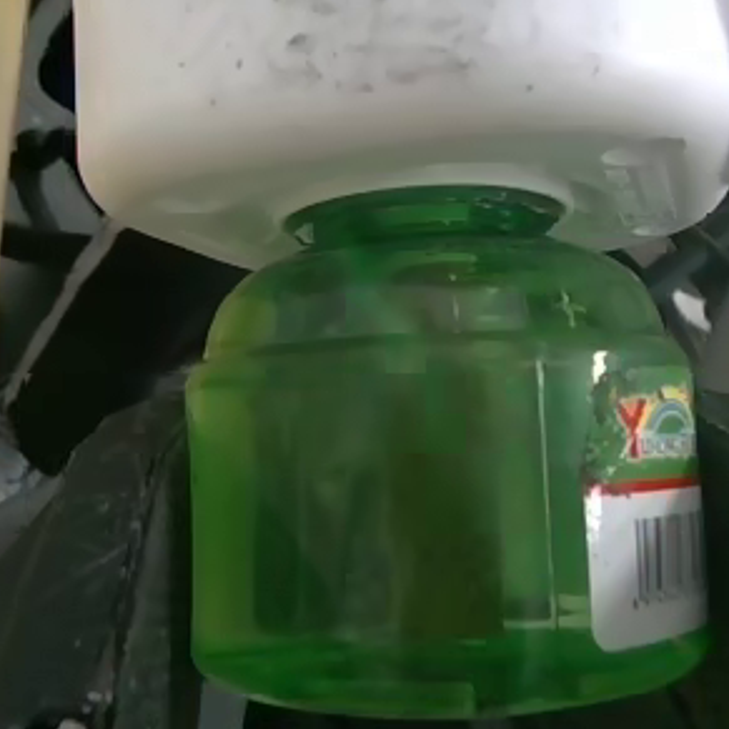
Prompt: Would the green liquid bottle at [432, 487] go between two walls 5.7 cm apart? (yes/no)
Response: Yes.

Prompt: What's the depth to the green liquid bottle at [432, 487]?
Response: It's 6.9 cm away.

